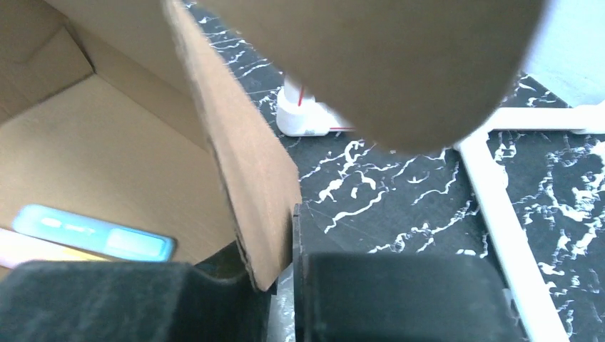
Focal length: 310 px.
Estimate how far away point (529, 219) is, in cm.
31.0
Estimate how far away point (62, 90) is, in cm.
30.6
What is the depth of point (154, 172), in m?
0.279
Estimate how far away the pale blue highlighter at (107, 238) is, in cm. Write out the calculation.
Actual span: about 12.2 cm
Edge pixels: (17, 216), (171, 255)
Span in pixels = sqrt((171 - 17)^2 + (255 - 216)^2) = 159 px
Distance from the camera = focal length * actual span / span in pixels = 310 * 12.2 / 159 = 23.8 cm
